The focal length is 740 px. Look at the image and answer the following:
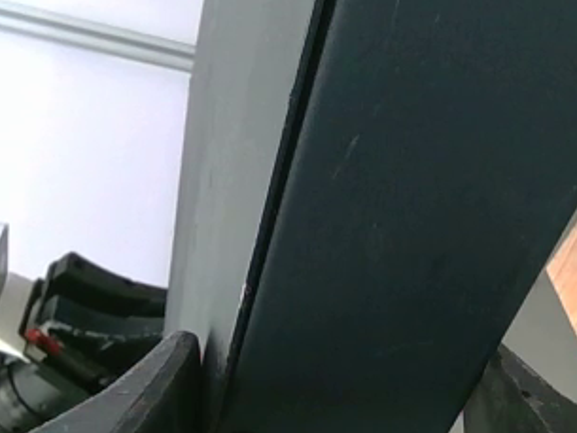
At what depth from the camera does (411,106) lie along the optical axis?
9.0 cm

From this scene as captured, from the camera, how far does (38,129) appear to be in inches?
39.27

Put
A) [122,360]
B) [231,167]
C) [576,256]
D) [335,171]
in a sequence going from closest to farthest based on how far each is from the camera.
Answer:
[335,171] → [231,167] → [122,360] → [576,256]

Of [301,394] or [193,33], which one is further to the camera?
[193,33]

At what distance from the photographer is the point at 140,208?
3.345 ft

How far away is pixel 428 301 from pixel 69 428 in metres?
0.053

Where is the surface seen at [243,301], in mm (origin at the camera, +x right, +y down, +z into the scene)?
(-6, 12, 109)

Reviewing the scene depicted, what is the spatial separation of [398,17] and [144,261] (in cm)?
95.5

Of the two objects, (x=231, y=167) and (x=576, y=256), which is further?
(x=576, y=256)

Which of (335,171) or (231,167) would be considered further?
(231,167)

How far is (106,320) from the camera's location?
43.6cm

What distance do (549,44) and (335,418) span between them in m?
0.072

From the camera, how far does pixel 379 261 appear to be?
0.343 ft

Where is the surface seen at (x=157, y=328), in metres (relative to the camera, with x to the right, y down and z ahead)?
(-0.075, 0.066, 0.440)

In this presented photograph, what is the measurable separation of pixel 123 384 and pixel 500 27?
0.239 feet

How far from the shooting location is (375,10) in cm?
8.2

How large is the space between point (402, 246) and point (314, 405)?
1.41 inches

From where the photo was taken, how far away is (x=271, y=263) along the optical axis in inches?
4.09

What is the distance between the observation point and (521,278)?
108 mm

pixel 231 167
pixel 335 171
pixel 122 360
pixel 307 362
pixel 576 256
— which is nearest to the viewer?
pixel 335 171

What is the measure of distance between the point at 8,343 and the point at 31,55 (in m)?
0.675

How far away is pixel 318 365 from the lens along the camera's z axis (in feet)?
0.385

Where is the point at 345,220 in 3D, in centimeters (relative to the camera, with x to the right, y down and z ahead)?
(0.8, 0.1, 10.0)
